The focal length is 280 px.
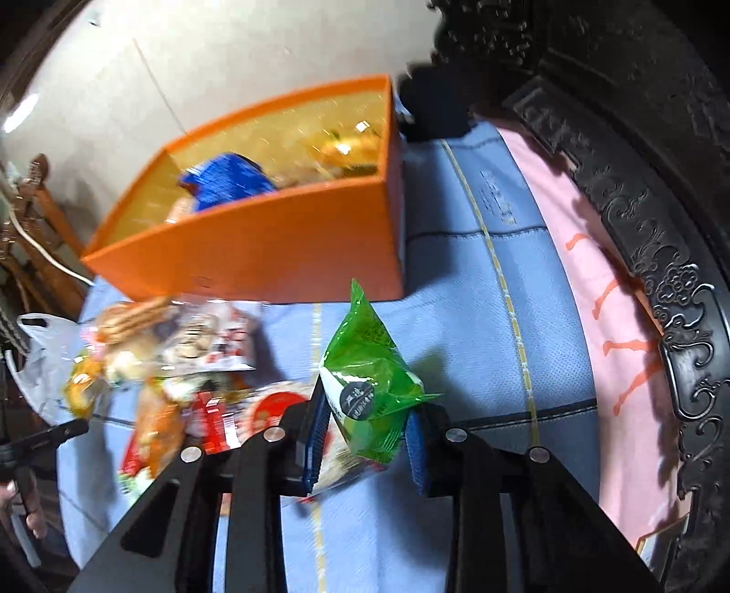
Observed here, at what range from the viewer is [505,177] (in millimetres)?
266

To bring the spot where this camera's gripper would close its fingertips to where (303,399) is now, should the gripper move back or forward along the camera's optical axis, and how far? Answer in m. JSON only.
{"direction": "forward", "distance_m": 0.035}

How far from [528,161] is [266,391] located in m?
0.362

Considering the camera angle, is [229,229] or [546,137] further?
[546,137]

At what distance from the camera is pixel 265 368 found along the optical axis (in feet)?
0.690

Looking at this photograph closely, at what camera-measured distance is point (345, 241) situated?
159 millimetres

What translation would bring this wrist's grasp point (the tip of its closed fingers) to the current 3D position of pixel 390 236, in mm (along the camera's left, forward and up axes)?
(-12, 25, 78)

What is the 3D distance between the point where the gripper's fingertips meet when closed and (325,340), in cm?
9.1

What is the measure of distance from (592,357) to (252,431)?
241 mm

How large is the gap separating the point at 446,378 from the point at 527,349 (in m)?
0.066

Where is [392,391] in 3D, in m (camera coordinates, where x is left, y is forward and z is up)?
(-0.008, 0.088, -0.026)

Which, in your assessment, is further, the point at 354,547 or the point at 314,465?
the point at 354,547

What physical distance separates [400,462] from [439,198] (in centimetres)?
24.4

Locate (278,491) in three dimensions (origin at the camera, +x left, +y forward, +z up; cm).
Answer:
(2.4, 6.1, -4.8)

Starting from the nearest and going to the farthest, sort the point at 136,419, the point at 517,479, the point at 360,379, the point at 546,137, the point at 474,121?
the point at 517,479, the point at 360,379, the point at 136,419, the point at 546,137, the point at 474,121

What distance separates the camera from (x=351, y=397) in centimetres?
8.7

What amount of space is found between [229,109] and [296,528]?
54.7 centimetres

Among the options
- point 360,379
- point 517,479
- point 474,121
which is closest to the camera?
point 517,479

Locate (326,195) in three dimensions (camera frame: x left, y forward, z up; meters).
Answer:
(0.020, 0.129, 0.056)

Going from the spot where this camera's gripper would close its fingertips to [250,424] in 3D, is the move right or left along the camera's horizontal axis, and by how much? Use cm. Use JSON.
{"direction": "left", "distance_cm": 6.7}

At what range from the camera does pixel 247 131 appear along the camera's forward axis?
279mm

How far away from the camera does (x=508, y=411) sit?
16.4 centimetres

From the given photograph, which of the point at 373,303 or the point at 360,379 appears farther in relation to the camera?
the point at 373,303

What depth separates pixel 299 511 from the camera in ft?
0.507

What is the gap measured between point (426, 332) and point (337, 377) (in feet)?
0.411

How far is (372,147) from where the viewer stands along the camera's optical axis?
263mm

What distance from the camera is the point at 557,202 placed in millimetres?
239
